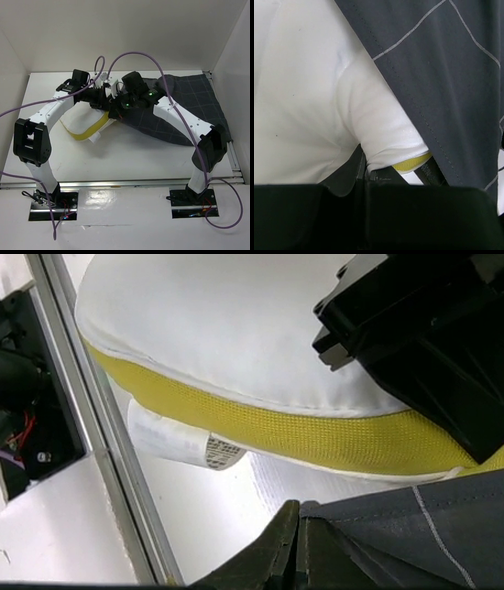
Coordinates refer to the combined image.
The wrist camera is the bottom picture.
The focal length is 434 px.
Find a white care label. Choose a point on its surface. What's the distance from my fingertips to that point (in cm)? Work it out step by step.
Where the fingertips would meet: pixel (300, 510), depth ≈ 14.9 cm
White care label: pixel (181, 445), depth ≈ 21.3 cm
Forward = object depth − fingertip depth = 21.3 − 14.9 = 6.4 cm
Right of the fingertips ≈ -6.1 cm
Down from the fingertips ≈ -2.4 cm
Total distance = √(forward² + right² + down²) = √(6.4² + (-6.1)² + (-2.4)²) = 9.2 cm
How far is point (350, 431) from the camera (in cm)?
16.5
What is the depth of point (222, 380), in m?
0.169
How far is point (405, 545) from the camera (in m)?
0.137
